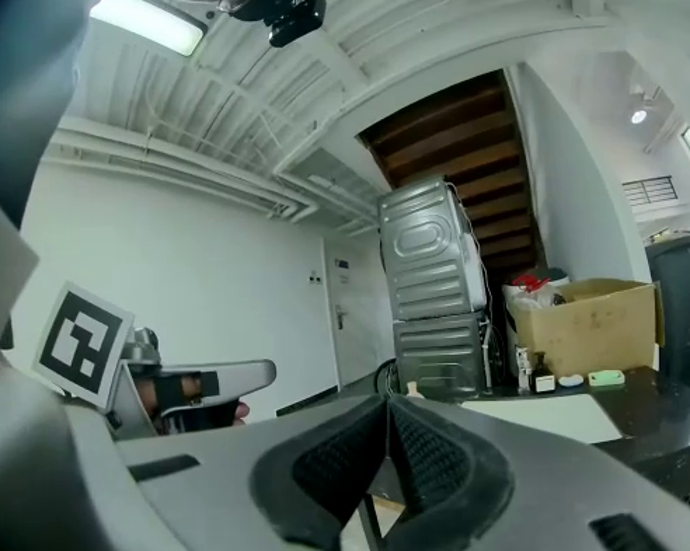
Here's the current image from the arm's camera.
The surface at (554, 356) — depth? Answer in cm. about 48 cm
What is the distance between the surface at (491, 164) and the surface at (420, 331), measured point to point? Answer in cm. about 160 cm
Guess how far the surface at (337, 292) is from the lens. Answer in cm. about 299 cm
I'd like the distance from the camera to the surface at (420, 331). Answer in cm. about 110 cm
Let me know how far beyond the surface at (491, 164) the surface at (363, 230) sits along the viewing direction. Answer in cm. about 184 cm
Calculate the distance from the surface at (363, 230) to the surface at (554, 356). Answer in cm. about 303 cm
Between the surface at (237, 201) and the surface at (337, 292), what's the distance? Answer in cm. about 167 cm
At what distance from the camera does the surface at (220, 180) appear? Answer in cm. about 183 cm
